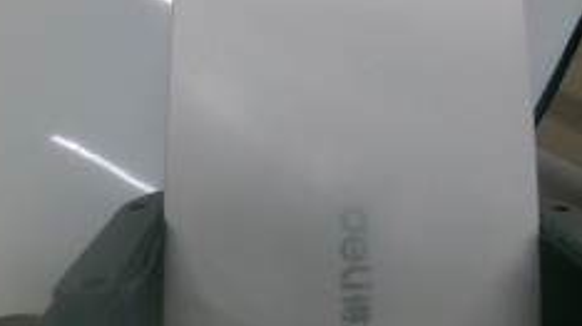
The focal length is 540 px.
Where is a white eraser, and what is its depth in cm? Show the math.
Pixel: (344, 205)
Opposite edges: (165, 199), (535, 199)
Apparent span = 535 − 165 = 370 px
Actual span ≈ 5.9 cm
Depth = focal length × actual span / apparent span = 540 × 5.9 / 370 = 8.6 cm
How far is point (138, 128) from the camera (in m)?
0.18
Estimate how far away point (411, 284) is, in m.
0.08
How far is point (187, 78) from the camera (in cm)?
8.9
